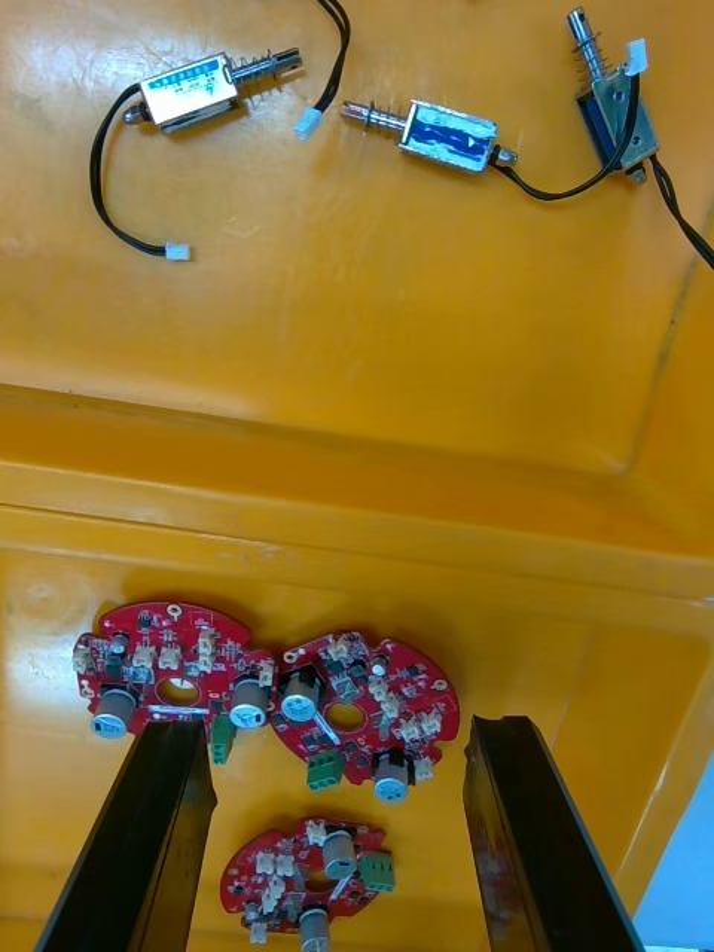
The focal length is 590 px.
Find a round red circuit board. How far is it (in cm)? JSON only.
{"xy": [167, 659], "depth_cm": 25.1}
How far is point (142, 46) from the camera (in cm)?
19.6
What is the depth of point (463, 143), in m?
0.19
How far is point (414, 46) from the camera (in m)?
0.20
